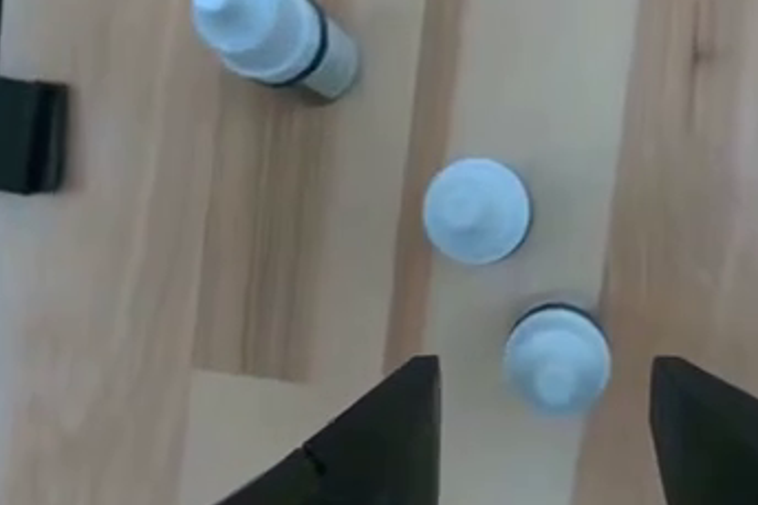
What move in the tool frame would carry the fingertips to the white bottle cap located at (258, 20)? 4.6 cm left; 5.2 cm up; 2.5 cm forward.
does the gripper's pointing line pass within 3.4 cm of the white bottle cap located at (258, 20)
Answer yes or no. No.
